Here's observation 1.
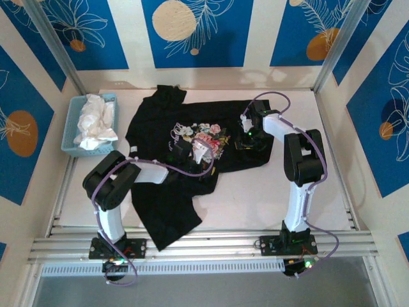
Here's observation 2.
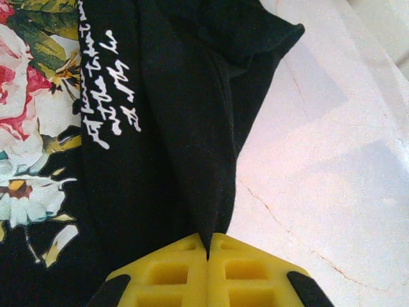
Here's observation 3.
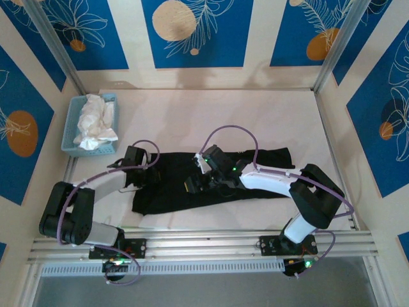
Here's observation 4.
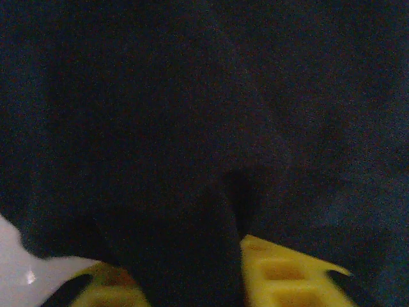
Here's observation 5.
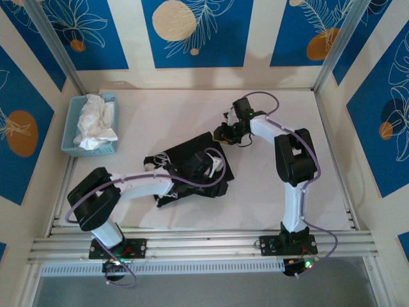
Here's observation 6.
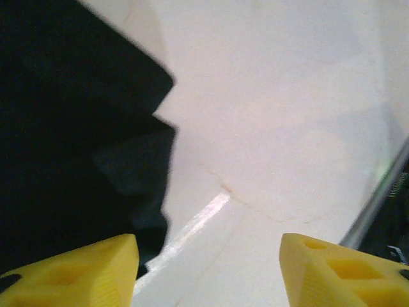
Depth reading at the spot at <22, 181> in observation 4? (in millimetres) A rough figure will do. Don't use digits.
seventy millimetres

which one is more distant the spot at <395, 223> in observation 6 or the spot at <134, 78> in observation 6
the spot at <395, 223> in observation 6

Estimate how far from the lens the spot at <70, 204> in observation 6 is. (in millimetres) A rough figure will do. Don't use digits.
one hundred twenty millimetres

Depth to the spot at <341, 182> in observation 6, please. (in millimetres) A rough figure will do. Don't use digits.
two hundred forty-two millimetres

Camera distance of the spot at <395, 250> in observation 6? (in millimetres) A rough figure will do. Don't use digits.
two hundred seventy-eight millimetres

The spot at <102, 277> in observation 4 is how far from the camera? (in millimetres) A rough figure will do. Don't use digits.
sixty-three millimetres

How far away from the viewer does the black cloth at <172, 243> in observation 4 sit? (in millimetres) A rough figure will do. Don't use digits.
sixty millimetres

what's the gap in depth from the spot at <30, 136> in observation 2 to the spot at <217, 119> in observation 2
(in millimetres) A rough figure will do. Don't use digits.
twenty-six millimetres

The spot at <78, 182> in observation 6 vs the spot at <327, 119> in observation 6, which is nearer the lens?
the spot at <78, 182> in observation 6

